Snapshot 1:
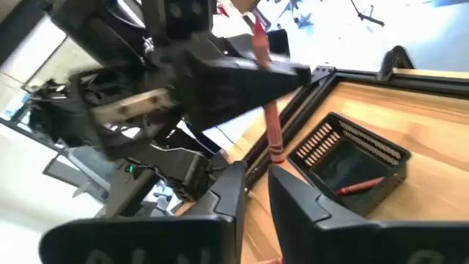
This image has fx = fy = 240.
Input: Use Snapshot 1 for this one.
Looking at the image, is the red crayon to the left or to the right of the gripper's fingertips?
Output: right
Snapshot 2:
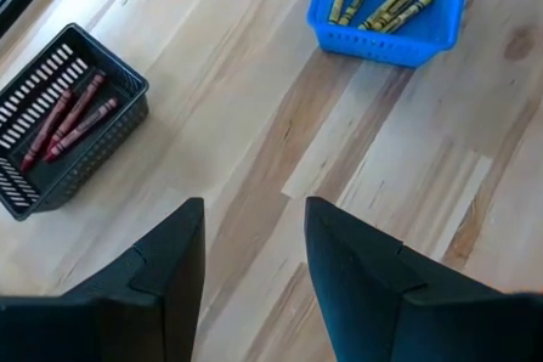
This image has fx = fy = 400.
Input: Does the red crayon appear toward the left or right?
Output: left
